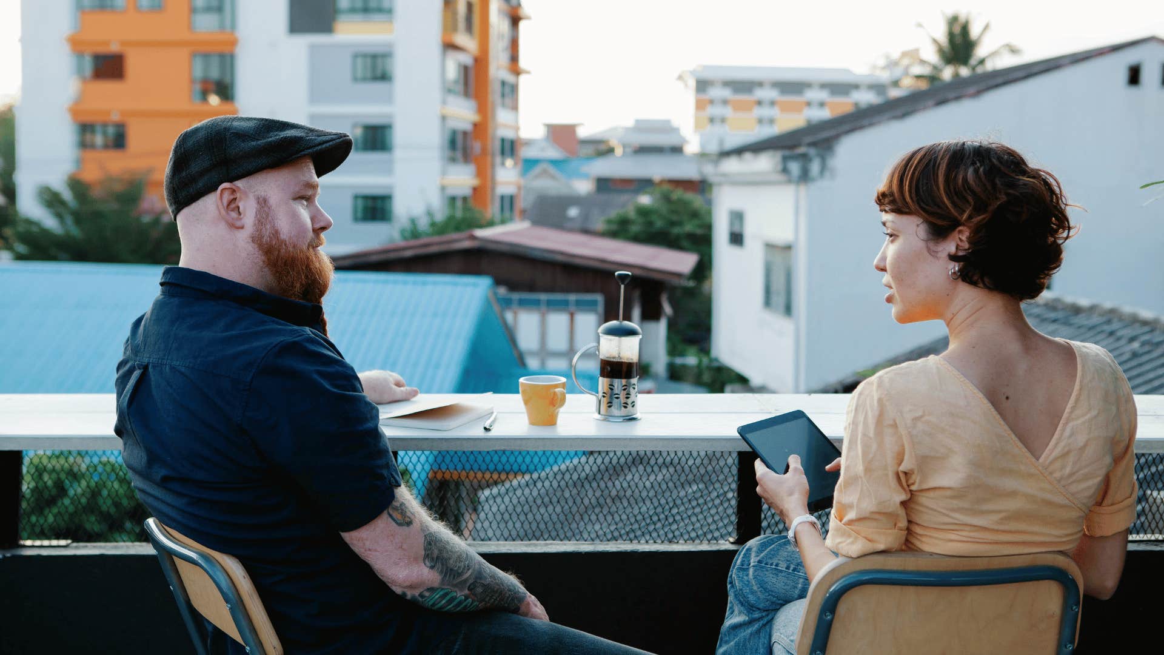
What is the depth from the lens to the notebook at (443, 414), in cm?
200.4
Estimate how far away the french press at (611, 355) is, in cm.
209.0
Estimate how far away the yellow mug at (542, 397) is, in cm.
201.2
